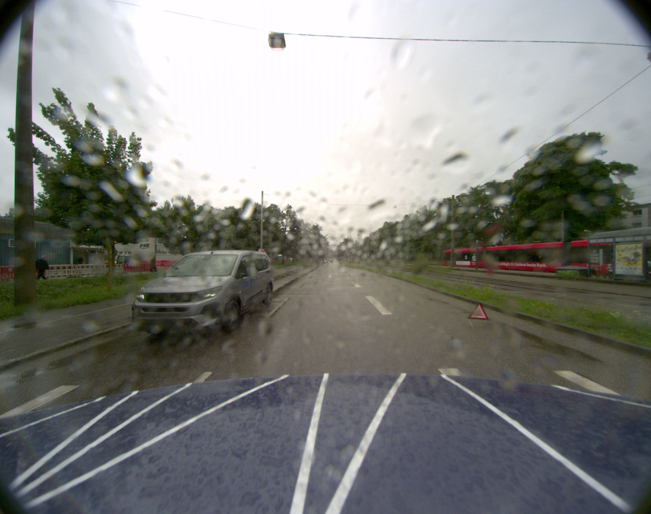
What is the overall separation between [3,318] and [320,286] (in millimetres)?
11043

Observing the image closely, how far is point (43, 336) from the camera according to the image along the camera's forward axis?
502cm

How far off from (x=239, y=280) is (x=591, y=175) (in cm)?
4574

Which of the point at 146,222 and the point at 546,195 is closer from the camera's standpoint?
the point at 146,222

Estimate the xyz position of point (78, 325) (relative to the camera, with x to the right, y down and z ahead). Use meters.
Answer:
(-6.32, 1.67, 5.81)

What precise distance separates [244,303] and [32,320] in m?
6.20

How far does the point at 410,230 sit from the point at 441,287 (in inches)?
2826

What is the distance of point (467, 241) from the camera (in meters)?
46.4

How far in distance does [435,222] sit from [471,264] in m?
32.0

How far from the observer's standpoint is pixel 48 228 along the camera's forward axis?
2802cm

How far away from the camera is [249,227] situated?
149 feet

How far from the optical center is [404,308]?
23.8 ft

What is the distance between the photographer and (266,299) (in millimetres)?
7461

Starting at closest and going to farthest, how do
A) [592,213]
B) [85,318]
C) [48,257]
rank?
[85,318] < [48,257] < [592,213]

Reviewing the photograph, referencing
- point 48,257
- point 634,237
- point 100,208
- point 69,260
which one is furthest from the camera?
point 69,260

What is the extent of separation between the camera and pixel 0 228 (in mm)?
23305

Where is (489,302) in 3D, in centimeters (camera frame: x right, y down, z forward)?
(515, 136, 722)

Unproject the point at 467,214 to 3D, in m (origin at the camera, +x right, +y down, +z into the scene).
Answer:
(31.90, -10.25, 51.95)

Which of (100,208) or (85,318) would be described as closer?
(85,318)

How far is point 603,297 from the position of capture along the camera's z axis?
10.5 m

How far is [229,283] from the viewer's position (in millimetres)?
5131

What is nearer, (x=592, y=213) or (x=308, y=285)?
(x=308, y=285)

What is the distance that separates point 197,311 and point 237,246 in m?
34.4
